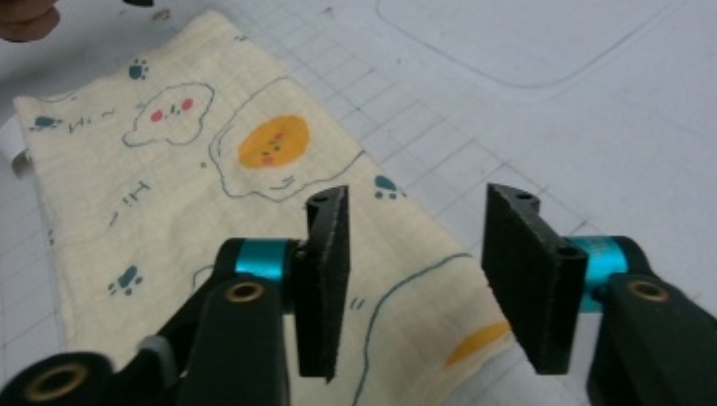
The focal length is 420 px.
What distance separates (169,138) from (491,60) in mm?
179

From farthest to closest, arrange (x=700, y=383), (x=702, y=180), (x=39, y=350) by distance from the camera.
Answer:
(x=39, y=350)
(x=702, y=180)
(x=700, y=383)

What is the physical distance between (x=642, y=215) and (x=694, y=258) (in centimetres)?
2.0

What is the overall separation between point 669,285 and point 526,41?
17.7 cm

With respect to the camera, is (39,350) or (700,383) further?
(39,350)

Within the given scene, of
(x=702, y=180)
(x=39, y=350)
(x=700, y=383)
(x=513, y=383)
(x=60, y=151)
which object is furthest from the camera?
(x=60, y=151)

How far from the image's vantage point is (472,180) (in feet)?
0.562

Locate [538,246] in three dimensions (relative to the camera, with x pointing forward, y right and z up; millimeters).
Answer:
(76, 33, -8)

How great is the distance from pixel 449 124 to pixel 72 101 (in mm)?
247

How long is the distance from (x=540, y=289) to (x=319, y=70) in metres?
0.197

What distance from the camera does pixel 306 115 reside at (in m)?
0.201

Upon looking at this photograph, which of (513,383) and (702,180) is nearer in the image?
(513,383)

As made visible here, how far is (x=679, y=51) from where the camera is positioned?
7.17 inches

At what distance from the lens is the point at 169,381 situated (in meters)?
0.064

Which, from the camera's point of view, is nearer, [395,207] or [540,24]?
[395,207]

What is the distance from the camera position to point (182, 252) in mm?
188

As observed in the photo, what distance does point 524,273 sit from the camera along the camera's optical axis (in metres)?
0.083

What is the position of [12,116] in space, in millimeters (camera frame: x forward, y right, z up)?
(298, -240, 60)

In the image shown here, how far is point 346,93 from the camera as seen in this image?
22.4cm

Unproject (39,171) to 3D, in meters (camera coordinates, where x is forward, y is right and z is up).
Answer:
(0.248, -0.184, 0.018)

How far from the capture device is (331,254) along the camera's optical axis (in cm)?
7.9

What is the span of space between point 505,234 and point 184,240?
0.150 metres

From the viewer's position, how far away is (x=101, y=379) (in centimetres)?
5.4
